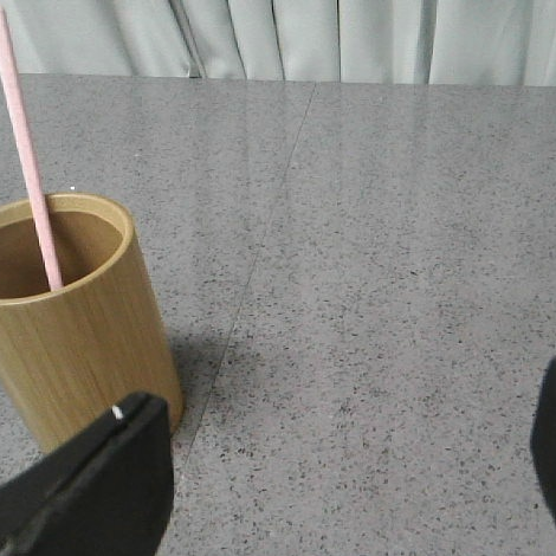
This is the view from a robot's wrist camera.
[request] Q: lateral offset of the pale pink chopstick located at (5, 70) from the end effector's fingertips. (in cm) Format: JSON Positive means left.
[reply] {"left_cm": 15.8}
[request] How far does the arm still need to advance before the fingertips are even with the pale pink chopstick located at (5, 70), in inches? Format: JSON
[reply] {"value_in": 7.4}
